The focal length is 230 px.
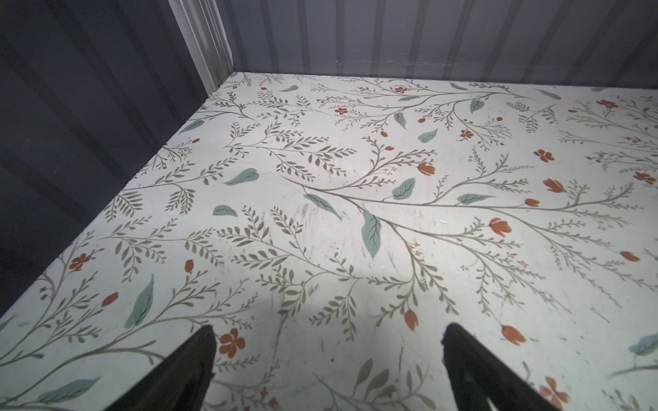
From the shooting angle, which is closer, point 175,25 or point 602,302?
point 602,302

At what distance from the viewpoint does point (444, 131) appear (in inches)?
9.96

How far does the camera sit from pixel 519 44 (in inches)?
12.61

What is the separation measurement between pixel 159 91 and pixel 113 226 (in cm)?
20.9

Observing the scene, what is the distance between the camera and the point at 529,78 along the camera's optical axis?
0.346 m

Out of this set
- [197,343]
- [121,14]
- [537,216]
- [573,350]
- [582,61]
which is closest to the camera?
[197,343]

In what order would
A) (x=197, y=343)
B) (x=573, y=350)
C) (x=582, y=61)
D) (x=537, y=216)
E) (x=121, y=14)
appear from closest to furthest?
(x=197, y=343)
(x=573, y=350)
(x=537, y=216)
(x=121, y=14)
(x=582, y=61)

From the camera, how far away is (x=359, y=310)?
0.144 metres

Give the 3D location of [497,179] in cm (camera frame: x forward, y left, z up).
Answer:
(20.6, -15.0, 2.2)

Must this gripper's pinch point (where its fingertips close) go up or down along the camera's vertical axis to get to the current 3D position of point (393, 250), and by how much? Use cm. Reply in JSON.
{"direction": "up", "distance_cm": 2.0}

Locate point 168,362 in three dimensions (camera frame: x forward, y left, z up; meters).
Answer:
(0.072, 0.051, -0.046)

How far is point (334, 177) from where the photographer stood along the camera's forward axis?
8.50 inches

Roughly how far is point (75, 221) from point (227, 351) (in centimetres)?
23.1

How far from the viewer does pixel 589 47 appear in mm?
308

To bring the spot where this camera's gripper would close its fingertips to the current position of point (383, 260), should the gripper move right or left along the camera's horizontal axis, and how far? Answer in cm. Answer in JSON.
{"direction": "right", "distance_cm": 3.9}

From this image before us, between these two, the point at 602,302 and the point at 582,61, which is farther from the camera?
the point at 582,61

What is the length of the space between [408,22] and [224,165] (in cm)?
31.1

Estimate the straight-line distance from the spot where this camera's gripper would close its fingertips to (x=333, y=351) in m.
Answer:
0.046

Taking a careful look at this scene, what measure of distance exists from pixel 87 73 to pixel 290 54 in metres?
0.259

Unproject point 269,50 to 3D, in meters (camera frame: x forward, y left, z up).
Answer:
(0.384, 0.101, 0.242)

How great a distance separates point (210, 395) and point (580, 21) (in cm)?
52.2

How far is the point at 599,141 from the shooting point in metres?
0.232

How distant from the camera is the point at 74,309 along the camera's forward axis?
152 mm

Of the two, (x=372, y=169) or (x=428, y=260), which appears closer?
(x=428, y=260)

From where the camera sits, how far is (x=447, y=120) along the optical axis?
0.265 meters

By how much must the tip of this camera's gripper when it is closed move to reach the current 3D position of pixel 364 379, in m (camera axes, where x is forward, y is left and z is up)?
(0.029, -0.020, -0.036)

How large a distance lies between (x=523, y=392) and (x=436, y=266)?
101 millimetres
